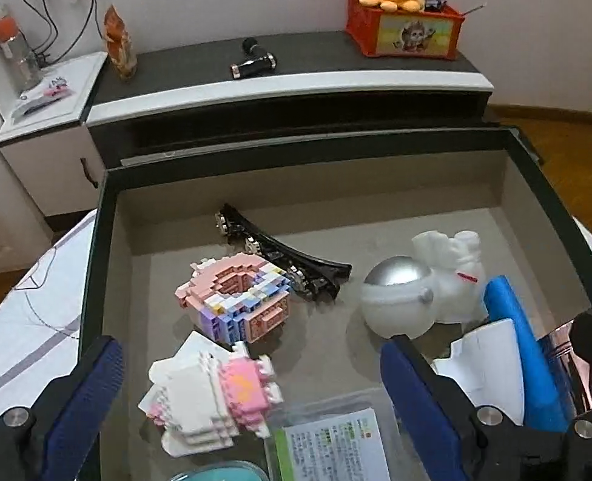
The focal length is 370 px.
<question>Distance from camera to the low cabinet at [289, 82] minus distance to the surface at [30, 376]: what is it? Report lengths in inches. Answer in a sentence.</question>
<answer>Measured from the camera, the low cabinet at [289, 82] sits behind the surface at [30, 376] by 28.2 in.</answer>
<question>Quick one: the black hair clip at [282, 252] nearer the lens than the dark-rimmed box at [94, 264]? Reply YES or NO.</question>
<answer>NO.</answer>
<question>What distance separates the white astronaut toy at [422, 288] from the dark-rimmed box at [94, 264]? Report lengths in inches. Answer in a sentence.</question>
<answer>Measured in 3D, the distance from the white astronaut toy at [422, 288] to the dark-rimmed box at [94, 264] is 6.2 in.</answer>
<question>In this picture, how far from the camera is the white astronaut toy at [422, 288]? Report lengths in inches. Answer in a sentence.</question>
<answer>The range from the camera to the white astronaut toy at [422, 288] is 6.6 in.</answer>
